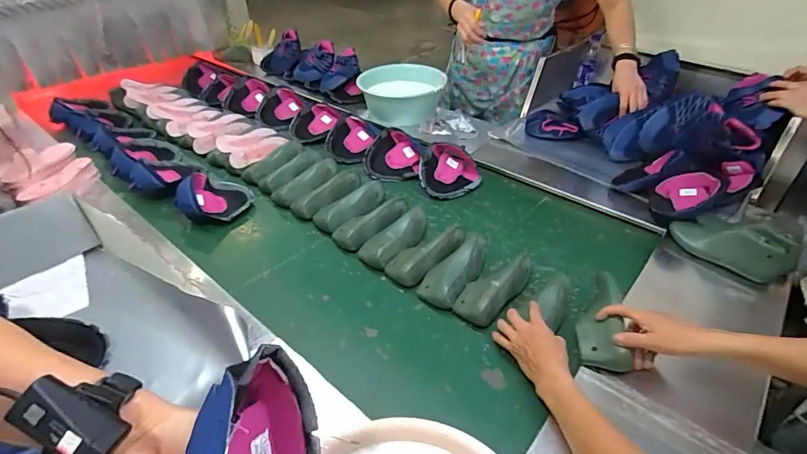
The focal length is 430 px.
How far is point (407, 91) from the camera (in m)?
1.481
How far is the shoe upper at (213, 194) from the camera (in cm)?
111.6
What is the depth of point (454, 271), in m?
0.891
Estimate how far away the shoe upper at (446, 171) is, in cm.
120.5
